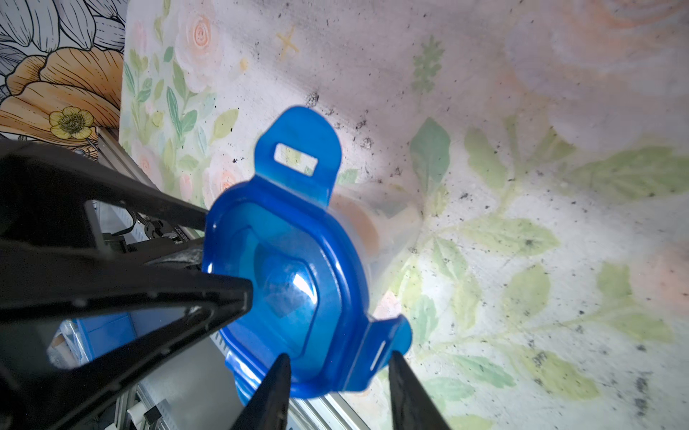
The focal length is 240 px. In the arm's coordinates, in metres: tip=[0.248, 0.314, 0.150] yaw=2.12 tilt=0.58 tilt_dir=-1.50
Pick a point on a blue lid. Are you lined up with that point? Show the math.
Blue lid: pixel (276, 240)
Going straight down, the gripper lands at: (344, 355)
Gap right in the picture ≈ -0.031 m
Gap up in the picture ≈ 0.041 m
Picture right, in the arm's axes = (cos(yaw), sin(yaw)) = (cos(2.12), sin(2.12)) = (-0.522, 0.853)
Picture up, in the arm's axes = (-sin(yaw), cos(yaw)) = (-0.853, -0.522)
Move = gap right * picture right + gap up * picture up = -0.031 * (-0.522, 0.853) + 0.041 * (-0.853, -0.522) = (-0.019, -0.048) m
Goal = tip + move = (0.248, 0.314) + (-0.019, -0.048) = (0.229, 0.266) m
Length of the move = sqrt((-0.019)^2 + (-0.048)^2) = 0.052 m
Lined up (within 0.02 m)? 0.052 >= 0.02, so no
